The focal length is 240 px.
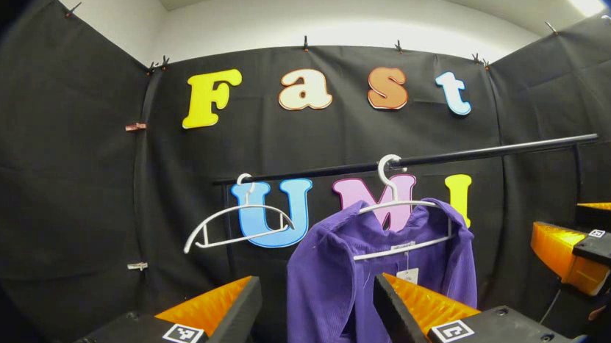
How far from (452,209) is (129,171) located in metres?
1.17

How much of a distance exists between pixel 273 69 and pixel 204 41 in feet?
2.58

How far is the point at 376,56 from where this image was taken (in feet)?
3.41

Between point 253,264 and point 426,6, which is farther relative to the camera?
point 426,6

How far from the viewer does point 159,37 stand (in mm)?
1302

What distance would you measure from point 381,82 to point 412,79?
0.584 feet

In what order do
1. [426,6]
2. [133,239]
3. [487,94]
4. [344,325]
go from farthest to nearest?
[426,6], [487,94], [133,239], [344,325]

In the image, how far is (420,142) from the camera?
0.95 metres

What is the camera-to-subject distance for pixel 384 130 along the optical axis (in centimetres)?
95.9

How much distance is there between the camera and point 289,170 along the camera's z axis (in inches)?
36.84

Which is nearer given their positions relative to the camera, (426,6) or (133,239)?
(133,239)

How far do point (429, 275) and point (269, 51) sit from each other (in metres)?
1.23

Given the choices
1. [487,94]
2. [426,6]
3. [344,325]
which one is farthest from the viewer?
[426,6]

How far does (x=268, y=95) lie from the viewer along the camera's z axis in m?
0.99

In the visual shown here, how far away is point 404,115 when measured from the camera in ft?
3.22

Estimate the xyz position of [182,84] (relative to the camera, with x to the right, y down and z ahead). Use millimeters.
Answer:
(-620, -492, 986)

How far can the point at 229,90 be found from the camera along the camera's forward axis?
99.0 centimetres

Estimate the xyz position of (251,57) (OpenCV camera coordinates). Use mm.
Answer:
(-276, -649, 1034)

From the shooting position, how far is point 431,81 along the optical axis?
39.48 inches

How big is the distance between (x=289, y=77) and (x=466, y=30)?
154.0 centimetres

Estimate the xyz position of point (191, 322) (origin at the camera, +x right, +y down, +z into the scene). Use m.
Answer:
(-0.056, 0.083, 0.082)

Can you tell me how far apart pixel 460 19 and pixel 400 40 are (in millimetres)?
830
